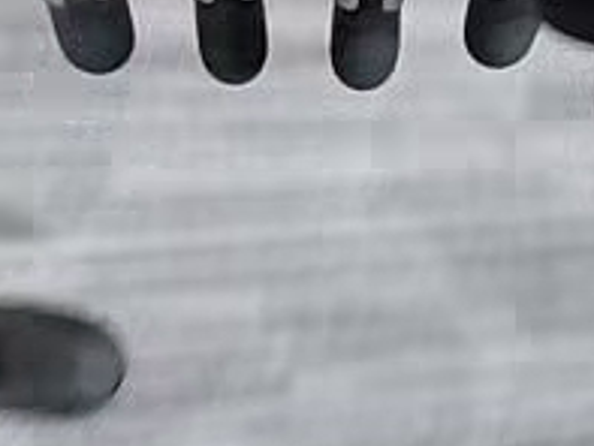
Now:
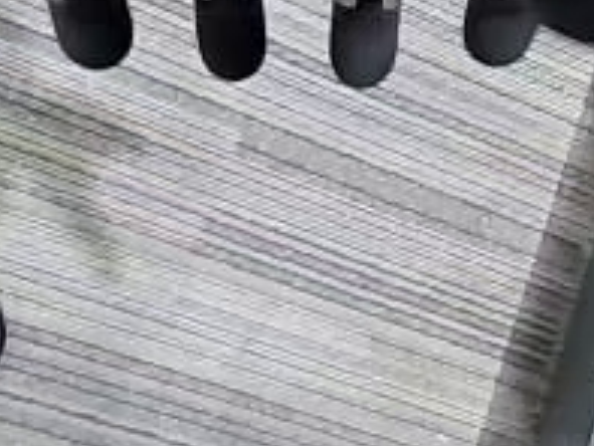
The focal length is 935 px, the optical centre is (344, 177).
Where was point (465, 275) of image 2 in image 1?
out of view
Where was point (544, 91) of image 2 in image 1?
out of view
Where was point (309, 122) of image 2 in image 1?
out of view
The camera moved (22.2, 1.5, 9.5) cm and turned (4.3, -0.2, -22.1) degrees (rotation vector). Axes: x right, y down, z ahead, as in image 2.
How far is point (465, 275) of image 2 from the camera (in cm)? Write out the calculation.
In image 1: out of view, so can't triangulate
Estimated depth ~ 63.7 cm
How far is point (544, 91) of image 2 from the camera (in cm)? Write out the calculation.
In image 1: out of view, so can't triangulate
Estimated depth ~ 65.1 cm
